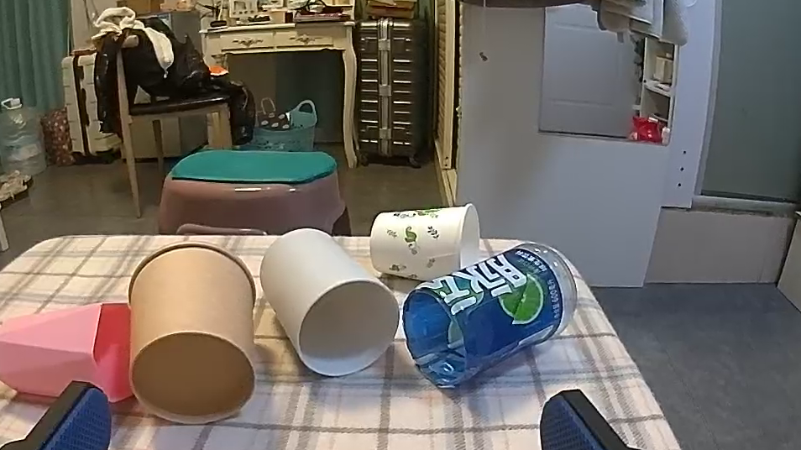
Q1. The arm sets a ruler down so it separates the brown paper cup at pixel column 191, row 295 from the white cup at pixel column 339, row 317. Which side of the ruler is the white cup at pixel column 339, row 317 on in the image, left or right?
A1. right

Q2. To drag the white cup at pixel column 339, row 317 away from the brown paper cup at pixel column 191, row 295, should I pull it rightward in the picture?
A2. yes

